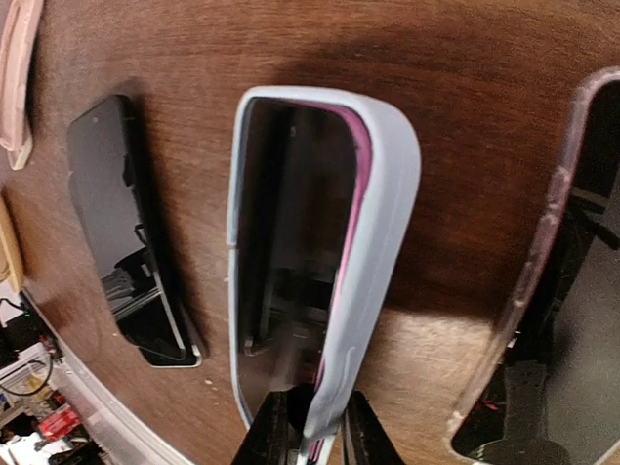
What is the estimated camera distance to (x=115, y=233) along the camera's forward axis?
0.527 feet

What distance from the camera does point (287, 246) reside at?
11.9 cm

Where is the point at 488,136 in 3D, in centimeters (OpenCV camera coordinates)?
(5.0, -2.7, 8.1)

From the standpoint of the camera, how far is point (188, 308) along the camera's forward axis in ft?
0.563

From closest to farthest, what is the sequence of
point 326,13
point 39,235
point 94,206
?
point 326,13, point 94,206, point 39,235

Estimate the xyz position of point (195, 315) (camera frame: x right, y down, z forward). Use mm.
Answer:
(-63, 45, 171)

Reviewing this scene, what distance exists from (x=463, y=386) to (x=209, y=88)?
153mm

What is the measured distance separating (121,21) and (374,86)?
14.7 cm

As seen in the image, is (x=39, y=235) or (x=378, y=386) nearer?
(x=378, y=386)

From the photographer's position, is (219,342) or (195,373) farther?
(195,373)

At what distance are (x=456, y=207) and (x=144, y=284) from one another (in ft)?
0.503

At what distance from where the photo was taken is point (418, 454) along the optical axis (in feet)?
0.426

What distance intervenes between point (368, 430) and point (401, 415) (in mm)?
70

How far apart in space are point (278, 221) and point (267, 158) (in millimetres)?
23

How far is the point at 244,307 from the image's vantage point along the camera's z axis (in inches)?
5.22

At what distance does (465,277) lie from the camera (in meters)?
0.096

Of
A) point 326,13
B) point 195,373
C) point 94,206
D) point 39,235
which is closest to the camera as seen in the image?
point 326,13

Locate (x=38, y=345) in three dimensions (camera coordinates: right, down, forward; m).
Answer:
(-0.679, 0.282, 0.600)

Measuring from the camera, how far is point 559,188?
0.069 m

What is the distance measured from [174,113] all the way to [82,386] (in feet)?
1.753

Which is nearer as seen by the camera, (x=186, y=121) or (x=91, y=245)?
(x=186, y=121)

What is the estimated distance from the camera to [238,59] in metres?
0.109

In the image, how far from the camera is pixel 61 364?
0.473 metres
